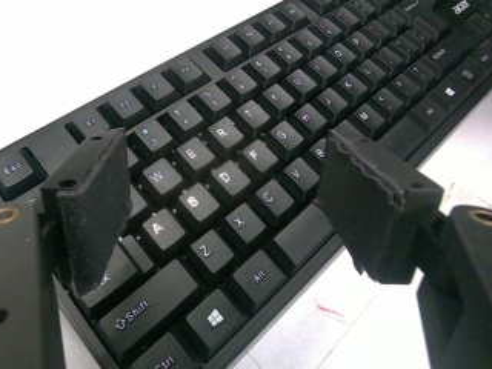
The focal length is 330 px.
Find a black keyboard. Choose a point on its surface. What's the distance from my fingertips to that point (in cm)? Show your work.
Where the fingertips would meet: at (217, 170), depth ≈ 10.8 cm
Black keyboard: at (375, 69), depth ≈ 19.1 cm
Ahead = object depth - fingertip depth = 19.1 - 10.8 = 8.3 cm
Right of the fingertips ≈ 9.5 cm
Down from the fingertips ≈ -6.1 cm
Total distance = √(ahead² + right² + down²) = √(8.3² + 9.5² + (-6.1)²) = 14.0 cm
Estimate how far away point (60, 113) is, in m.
0.177
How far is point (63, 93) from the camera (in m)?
0.183
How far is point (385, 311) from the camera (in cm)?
15.0
